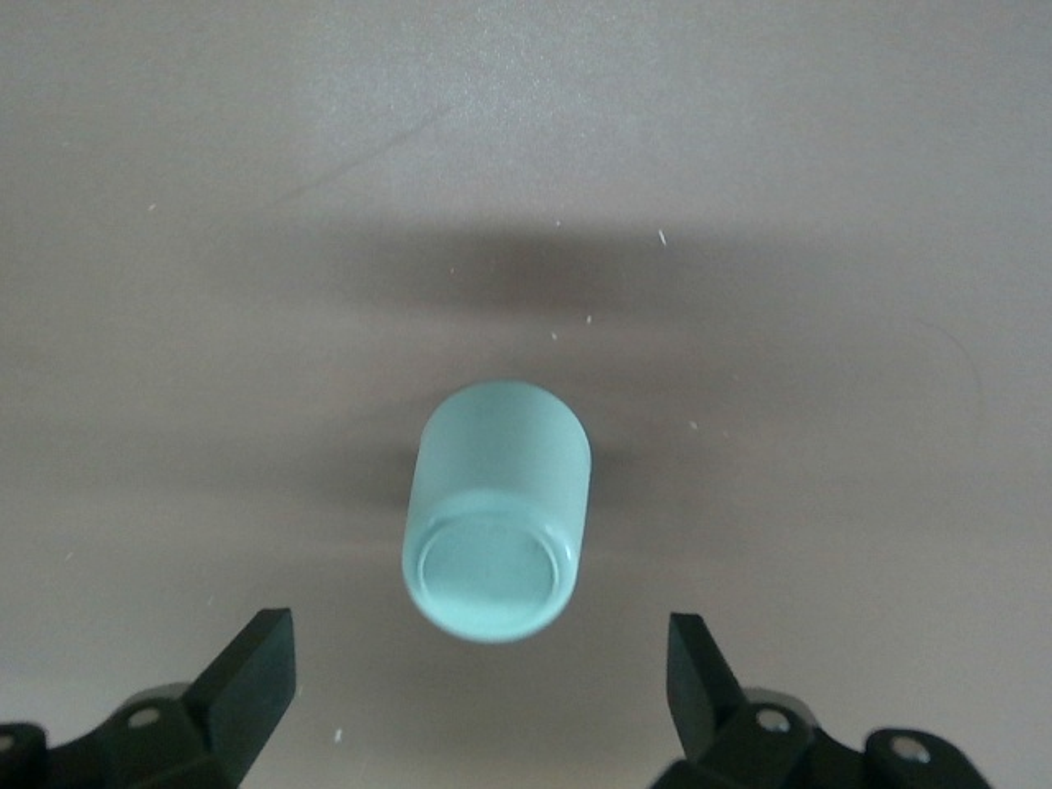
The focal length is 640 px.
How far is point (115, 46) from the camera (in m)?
0.23
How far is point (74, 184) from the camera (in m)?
0.24
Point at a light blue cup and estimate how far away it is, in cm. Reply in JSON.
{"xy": [498, 502], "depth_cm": 18.9}
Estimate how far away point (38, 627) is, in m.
0.31
